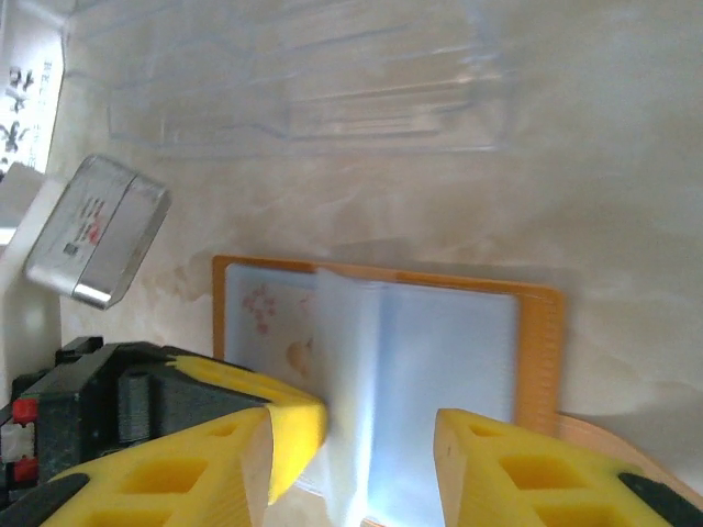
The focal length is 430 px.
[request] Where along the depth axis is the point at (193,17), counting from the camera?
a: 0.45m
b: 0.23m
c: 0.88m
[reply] b
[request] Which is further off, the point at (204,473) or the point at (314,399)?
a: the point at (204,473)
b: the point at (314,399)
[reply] b
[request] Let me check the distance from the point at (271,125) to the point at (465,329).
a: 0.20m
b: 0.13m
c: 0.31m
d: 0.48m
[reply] b
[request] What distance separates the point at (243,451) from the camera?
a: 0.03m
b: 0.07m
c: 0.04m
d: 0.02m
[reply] b
